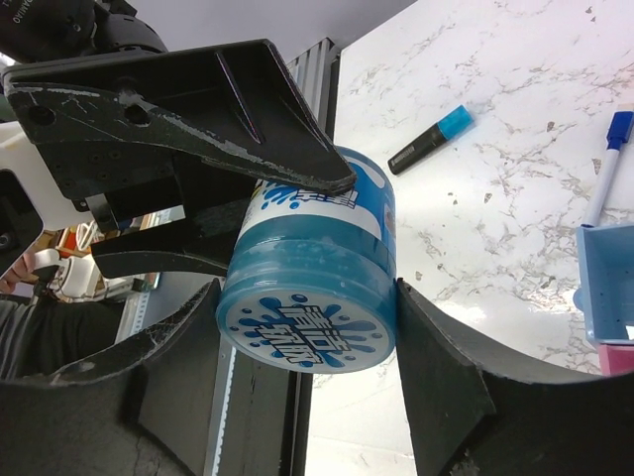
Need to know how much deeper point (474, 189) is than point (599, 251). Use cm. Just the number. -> 13.2
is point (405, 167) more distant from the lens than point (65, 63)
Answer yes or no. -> yes
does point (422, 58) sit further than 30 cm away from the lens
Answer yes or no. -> yes
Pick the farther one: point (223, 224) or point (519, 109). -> point (519, 109)
